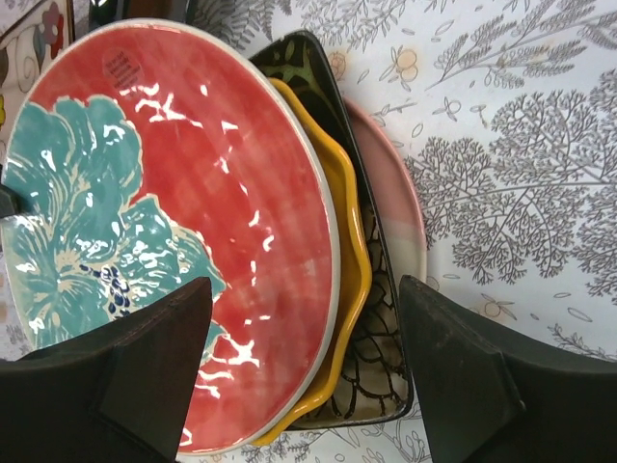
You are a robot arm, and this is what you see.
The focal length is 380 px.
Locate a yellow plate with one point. (349, 253)
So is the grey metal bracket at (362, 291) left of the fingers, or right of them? This image doesn't seem to have a grey metal bracket in it.
